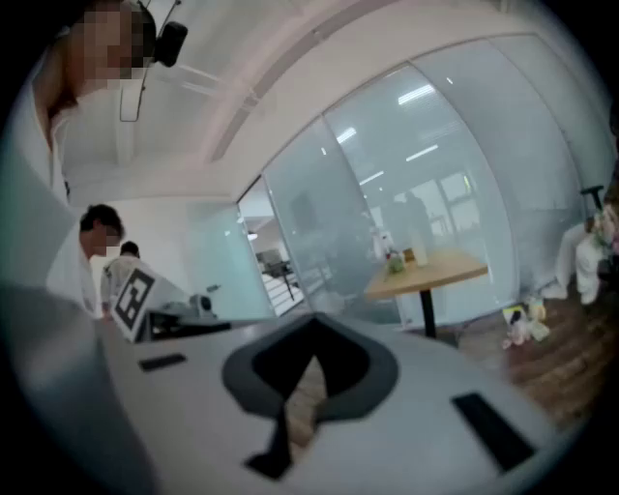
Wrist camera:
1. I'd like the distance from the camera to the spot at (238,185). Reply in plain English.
The depth of the spot at (238,185) is 2.31 m.
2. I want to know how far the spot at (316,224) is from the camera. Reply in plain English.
By my estimate, the spot at (316,224) is 1.54 m from the camera.
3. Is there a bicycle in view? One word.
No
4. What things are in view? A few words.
People, wooden-topped table, glass panels, black-and-white marker, colourful items on floor
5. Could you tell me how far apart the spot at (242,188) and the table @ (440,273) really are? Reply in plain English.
The spot at (242,188) and the table @ (440,273) are 2.69 m apart.
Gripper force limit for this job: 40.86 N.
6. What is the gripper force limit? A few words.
40.86 N
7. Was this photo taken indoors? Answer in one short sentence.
Yes, it was taken indoors.
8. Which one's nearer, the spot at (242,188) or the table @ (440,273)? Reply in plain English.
Checking the spot at (242,188) against the table @ (440,273), the one with less depth is the table @ (440,273).
